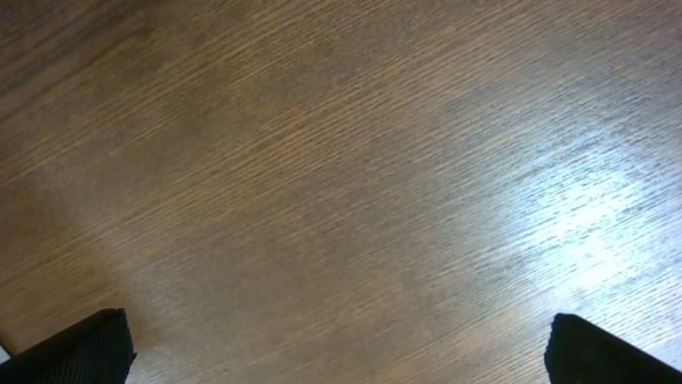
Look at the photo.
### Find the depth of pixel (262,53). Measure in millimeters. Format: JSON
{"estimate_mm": 207}

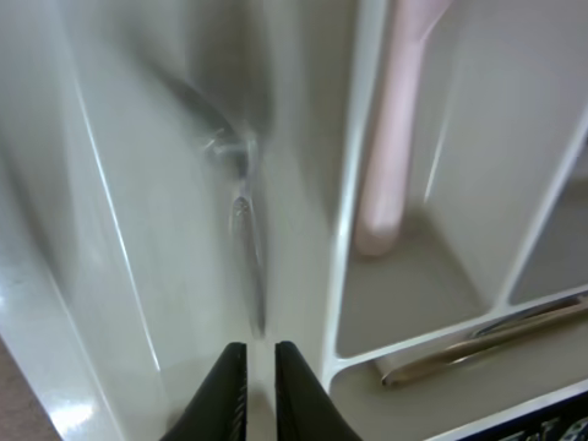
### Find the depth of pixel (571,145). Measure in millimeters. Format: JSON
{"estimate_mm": 131}

